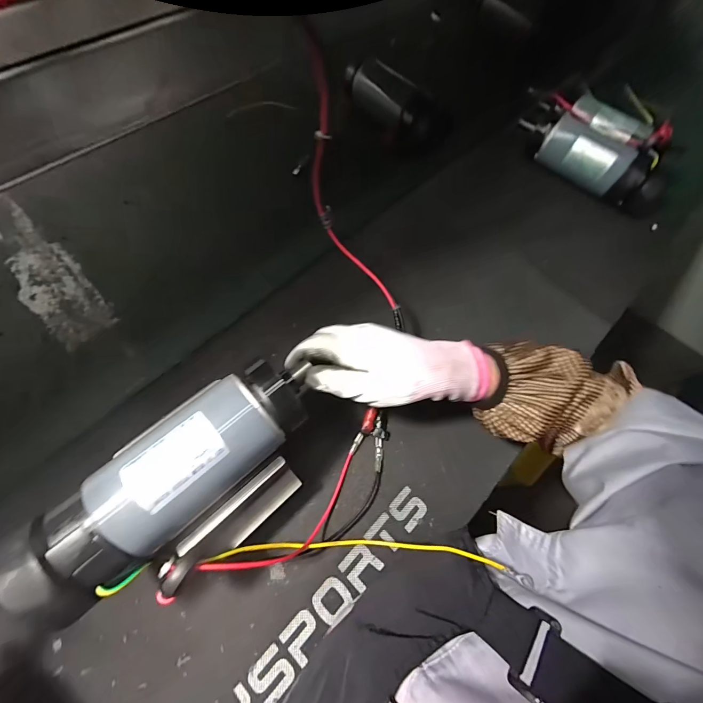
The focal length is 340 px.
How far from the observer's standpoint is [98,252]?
0.456 m

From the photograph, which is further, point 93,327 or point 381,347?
point 93,327

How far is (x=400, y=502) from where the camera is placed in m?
0.350

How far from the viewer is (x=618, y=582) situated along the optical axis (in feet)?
0.604

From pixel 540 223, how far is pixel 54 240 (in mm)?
710

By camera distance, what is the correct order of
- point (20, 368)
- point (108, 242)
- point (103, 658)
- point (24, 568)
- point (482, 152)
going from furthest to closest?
point (482, 152) > point (108, 242) > point (20, 368) > point (103, 658) > point (24, 568)

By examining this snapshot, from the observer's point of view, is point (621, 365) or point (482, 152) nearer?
point (621, 365)

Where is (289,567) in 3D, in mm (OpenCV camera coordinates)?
(-59, 204, 318)

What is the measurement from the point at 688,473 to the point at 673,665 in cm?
11.5

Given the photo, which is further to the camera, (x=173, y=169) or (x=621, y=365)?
(x=173, y=169)

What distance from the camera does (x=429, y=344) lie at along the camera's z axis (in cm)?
30.3

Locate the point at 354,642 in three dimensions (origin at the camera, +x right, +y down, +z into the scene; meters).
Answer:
(0.002, 0.209, 0.241)

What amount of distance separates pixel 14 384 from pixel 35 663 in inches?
10.50

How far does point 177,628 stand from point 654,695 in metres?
0.334

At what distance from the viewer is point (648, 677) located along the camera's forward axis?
0.501 feet

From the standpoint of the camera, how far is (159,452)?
0.232 meters

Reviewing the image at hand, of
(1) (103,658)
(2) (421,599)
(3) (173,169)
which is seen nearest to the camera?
(2) (421,599)

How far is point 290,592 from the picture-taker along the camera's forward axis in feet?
1.026

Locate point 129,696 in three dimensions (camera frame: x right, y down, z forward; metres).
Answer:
(-0.181, 0.281, 0.275)

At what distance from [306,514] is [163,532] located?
139 millimetres

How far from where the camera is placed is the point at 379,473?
0.355m

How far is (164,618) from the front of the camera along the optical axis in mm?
296

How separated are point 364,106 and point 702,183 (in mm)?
728
